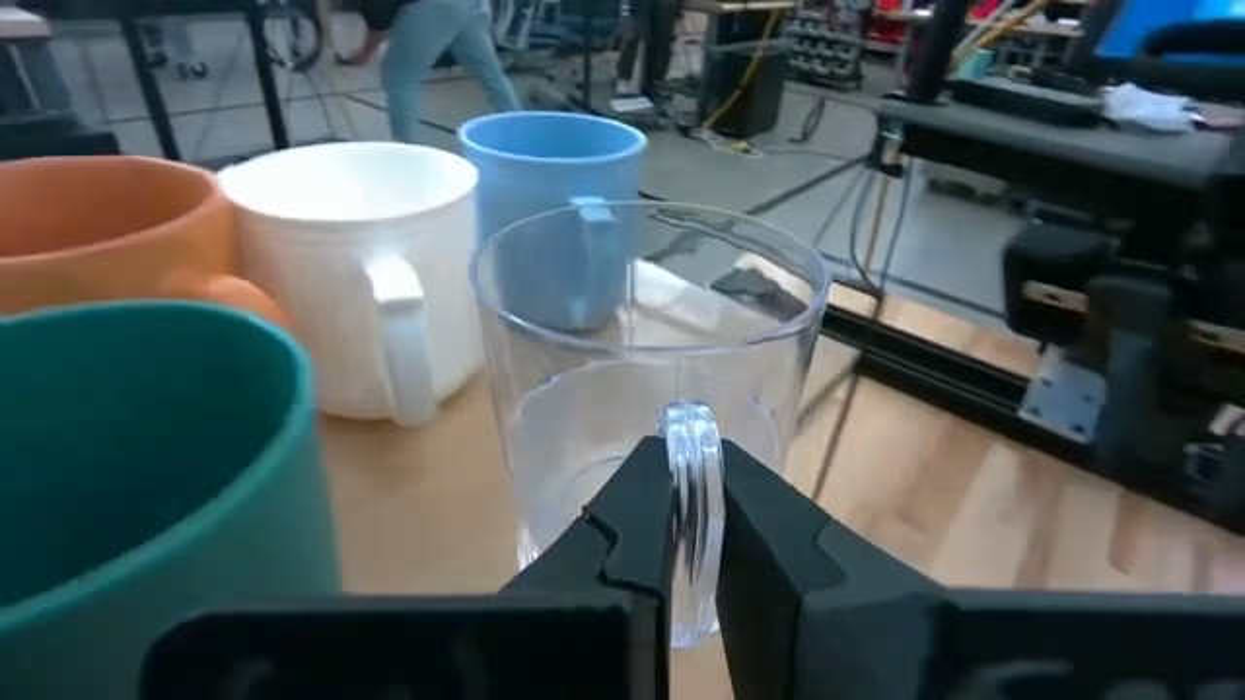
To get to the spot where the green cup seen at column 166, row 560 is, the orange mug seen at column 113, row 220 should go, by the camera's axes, 11 centimetres right, 7 centimetres down and 13 centimetres back.
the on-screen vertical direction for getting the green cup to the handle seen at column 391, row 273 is up
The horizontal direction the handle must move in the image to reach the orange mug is left.
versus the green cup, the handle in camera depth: farther
